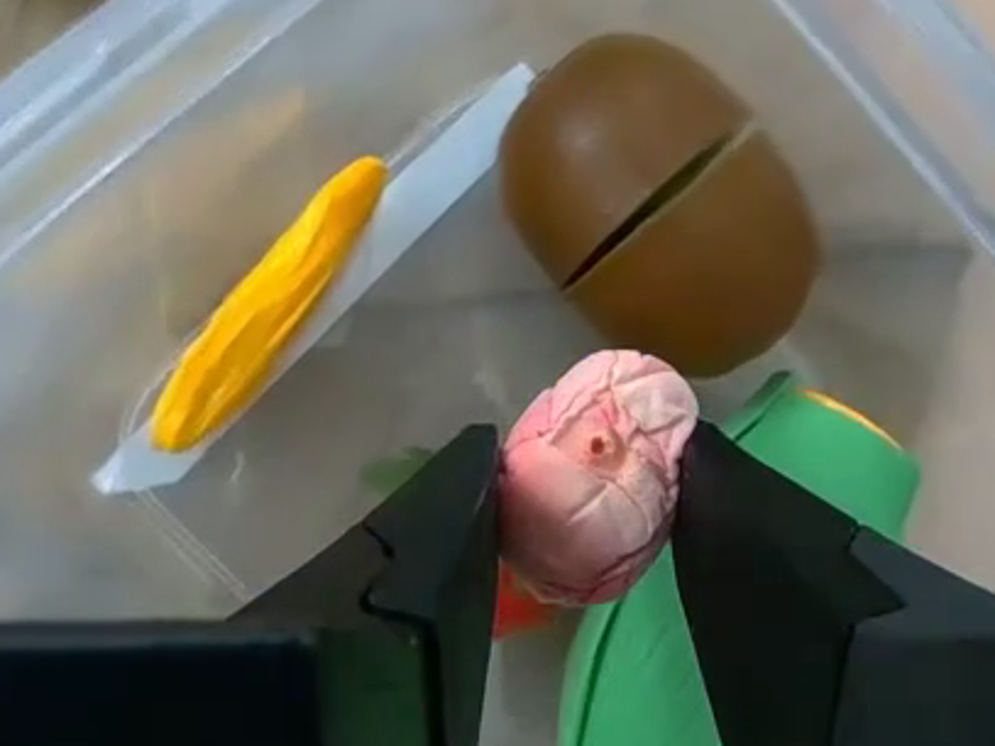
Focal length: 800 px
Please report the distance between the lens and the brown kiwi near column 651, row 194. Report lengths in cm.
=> The camera is 13.6 cm from the brown kiwi near column 651, row 194.
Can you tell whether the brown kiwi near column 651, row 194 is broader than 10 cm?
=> no
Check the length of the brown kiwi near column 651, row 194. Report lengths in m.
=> Best guess, 0.065 m.
